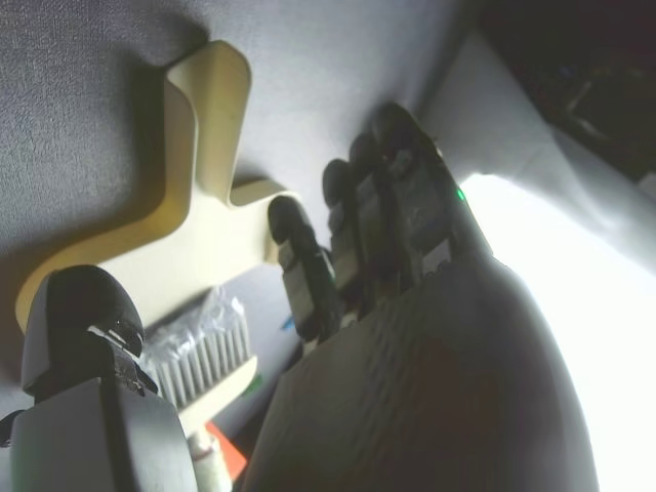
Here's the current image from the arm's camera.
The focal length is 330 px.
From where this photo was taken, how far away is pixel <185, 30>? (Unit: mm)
Somewhere near 134 mm.
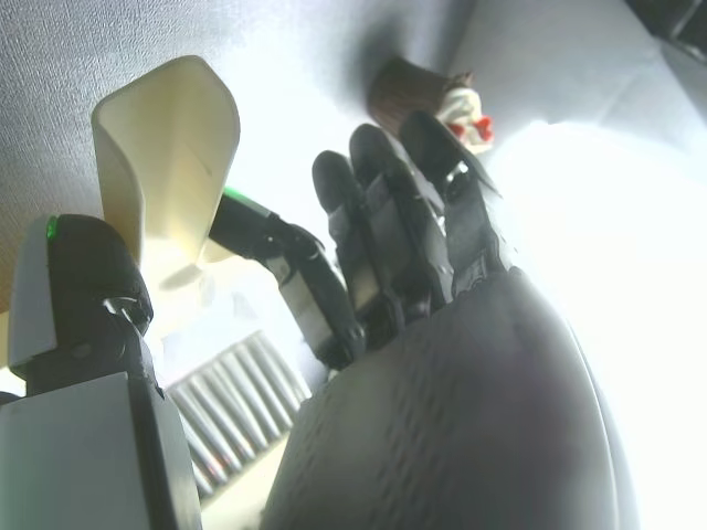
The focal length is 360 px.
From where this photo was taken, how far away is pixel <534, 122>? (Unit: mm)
Somewhere near 280 mm.
